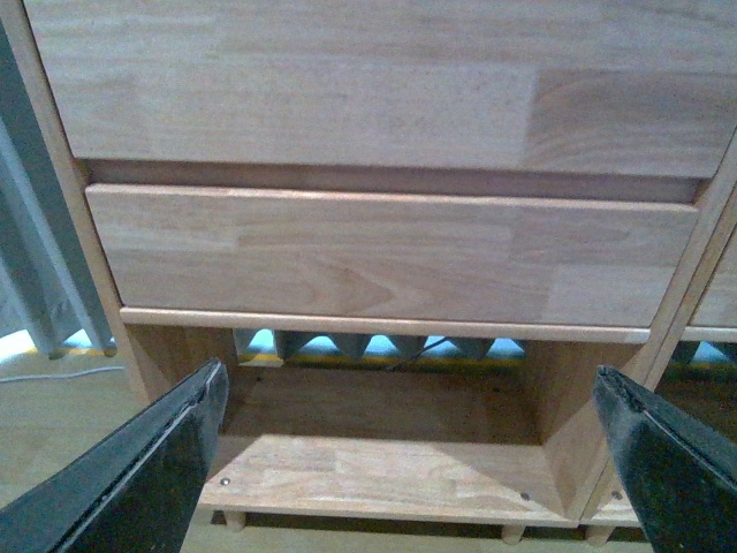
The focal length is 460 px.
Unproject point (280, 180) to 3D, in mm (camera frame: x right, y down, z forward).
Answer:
(-76, -89, 401)

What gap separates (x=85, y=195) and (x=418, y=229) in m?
0.306

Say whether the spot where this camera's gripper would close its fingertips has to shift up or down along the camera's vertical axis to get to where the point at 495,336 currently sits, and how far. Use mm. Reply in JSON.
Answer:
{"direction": "down", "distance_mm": 34}

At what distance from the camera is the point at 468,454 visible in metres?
0.772

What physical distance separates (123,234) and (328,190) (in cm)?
20.2

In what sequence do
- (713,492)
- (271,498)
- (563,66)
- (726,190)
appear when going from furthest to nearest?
(271,498)
(726,190)
(563,66)
(713,492)

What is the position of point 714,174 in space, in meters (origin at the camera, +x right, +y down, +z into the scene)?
(0.290, -0.091, 0.381)

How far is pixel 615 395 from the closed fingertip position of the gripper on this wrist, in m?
0.043

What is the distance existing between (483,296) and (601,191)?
0.459 ft

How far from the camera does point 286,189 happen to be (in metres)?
0.407

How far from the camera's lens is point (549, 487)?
0.716m

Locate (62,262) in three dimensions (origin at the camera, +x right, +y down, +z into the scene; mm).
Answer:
(-598, -41, 892)

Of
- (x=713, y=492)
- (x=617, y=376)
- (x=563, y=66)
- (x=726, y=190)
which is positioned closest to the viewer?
(x=713, y=492)

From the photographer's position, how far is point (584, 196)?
39.5 centimetres

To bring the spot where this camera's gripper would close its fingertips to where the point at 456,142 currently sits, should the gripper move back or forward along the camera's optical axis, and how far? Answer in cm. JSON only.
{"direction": "forward", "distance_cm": 27.0}

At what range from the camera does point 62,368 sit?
3.613 feet

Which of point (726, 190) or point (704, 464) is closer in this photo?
point (704, 464)

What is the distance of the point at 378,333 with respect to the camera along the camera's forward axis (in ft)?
1.575

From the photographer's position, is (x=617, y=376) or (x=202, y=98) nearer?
(x=617, y=376)

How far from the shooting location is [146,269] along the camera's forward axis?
45.2 centimetres

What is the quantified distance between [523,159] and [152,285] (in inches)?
14.59

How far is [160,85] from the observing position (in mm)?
359

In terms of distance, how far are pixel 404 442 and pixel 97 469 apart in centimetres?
77.5

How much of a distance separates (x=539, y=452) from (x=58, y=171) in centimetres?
77.9

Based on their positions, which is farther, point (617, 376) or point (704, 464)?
point (617, 376)

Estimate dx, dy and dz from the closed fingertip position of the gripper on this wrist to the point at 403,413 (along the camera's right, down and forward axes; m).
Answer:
(0.057, 0.221, 0.755)

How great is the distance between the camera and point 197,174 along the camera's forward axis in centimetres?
40.3
